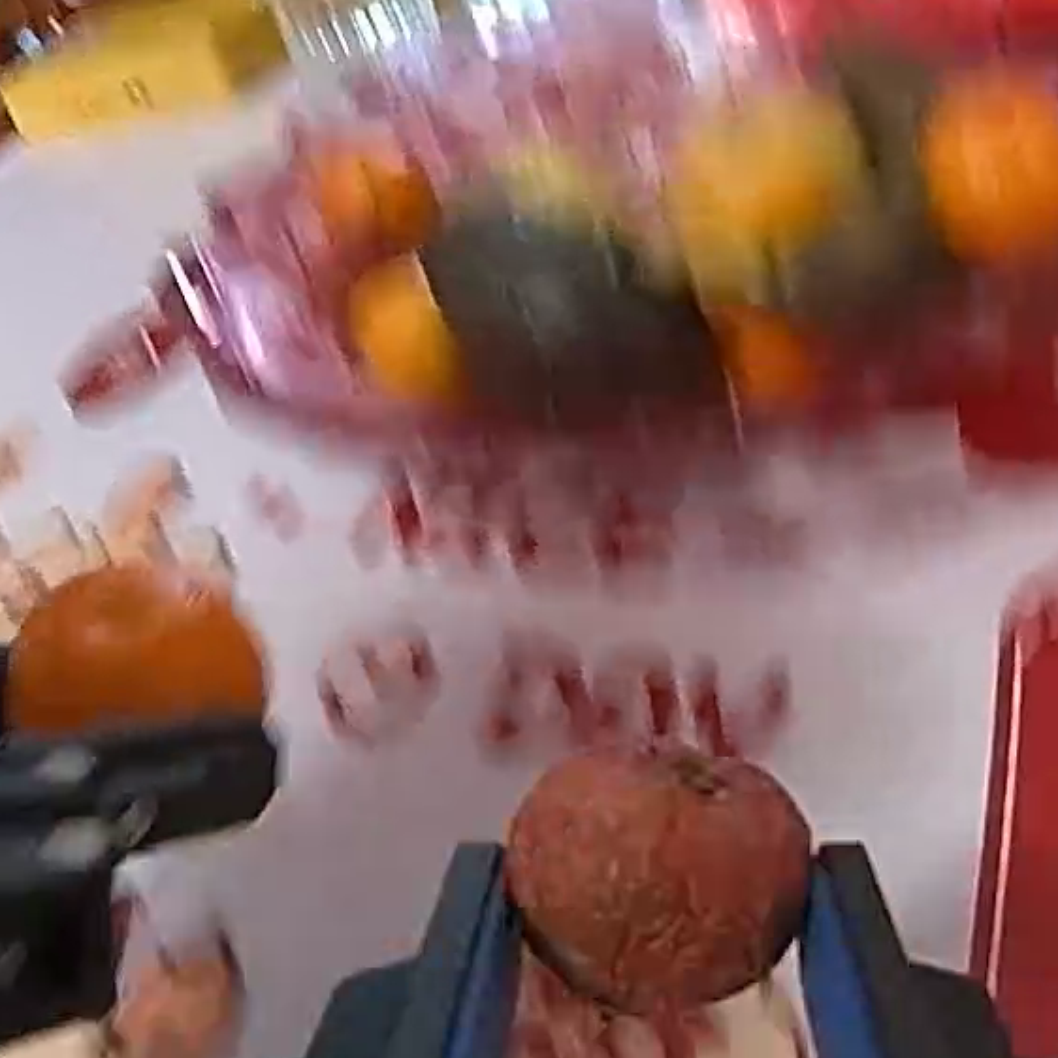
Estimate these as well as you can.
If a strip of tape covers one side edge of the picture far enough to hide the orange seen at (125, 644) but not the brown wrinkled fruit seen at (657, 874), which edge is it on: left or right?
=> Left
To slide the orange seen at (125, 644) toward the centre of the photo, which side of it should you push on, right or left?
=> Left
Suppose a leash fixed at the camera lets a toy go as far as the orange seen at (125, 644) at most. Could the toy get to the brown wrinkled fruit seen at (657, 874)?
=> Yes
